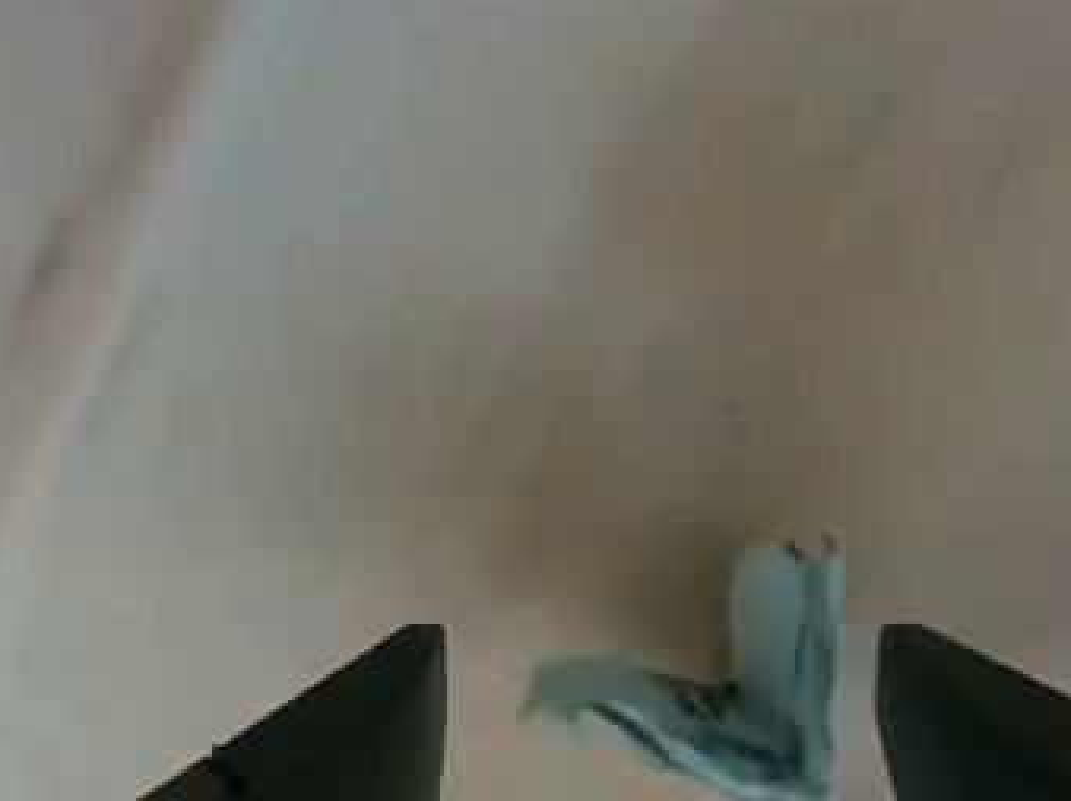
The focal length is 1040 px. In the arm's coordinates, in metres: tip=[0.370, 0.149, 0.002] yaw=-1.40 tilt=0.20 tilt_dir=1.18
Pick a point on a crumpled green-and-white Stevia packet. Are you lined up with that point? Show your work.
Crumpled green-and-white Stevia packet: at (714, 704)
Spot straight below the gripper: (682, 679)
Error right in the picture ~ 0.003 m
Error up in the picture ~ -0.002 m
Picture right, in the arm's axes = (cos(yaw), sin(yaw)) = (cos(-1.40), sin(-1.40)) = (0.170, -0.985)
Picture up, in the arm's axes = (-sin(yaw), cos(yaw)) = (0.985, 0.170)
Move = error right * picture right + error up * picture up = 0.003 * (0.170, -0.985) + (-0.002) * (0.985, 0.170) = (-0.001, -0.003) m
New position = tip + move = (0.370, 0.149) + (-0.001, -0.003) = (0.369, 0.146) m
Distance to move = sqrt((-0.001)**2 + (-0.003)**2) = 0.003 m
Lined up (within 0.02 m)? 0.003 < 0.02, so yes
